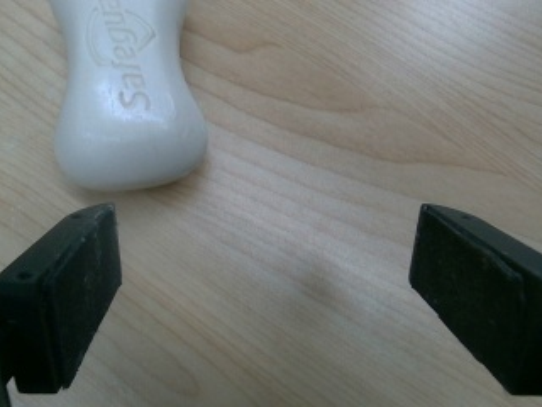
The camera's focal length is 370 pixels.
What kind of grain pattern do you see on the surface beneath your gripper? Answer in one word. Wood
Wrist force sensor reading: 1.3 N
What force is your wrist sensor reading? My wrist force sensor reads 1.3 N.
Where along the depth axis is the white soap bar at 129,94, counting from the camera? 4in
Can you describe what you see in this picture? I see a white bar of soap with lettering pressed into it on a light wooden surface, with the two black fingers of my gripper at the left and right edges.
